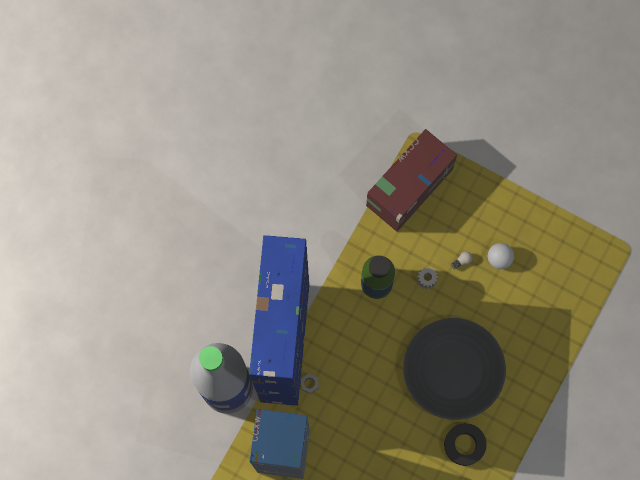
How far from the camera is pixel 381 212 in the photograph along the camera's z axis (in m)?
2.10

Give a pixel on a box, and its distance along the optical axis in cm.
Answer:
(411, 180), 207.2 cm

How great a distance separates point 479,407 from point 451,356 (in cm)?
8.8

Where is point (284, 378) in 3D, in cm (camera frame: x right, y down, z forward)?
(-4.6, 17.8, 179.0)

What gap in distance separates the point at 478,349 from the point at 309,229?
0.32 m

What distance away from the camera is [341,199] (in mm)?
2149

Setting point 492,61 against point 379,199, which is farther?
point 492,61

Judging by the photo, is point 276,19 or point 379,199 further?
point 276,19

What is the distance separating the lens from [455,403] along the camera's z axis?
2064 mm

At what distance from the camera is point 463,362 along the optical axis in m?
2.08

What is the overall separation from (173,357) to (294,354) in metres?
0.36

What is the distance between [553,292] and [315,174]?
0.41 m

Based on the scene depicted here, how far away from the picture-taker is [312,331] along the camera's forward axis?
209.9 cm

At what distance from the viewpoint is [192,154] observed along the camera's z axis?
2.17 meters

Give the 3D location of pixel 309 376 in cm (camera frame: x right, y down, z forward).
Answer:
(-1.6, 20.3, 207.0)

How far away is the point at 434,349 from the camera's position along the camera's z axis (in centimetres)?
208.7

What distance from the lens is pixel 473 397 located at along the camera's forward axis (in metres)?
2.07

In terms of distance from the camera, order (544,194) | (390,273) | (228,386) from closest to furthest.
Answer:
1. (228,386)
2. (390,273)
3. (544,194)
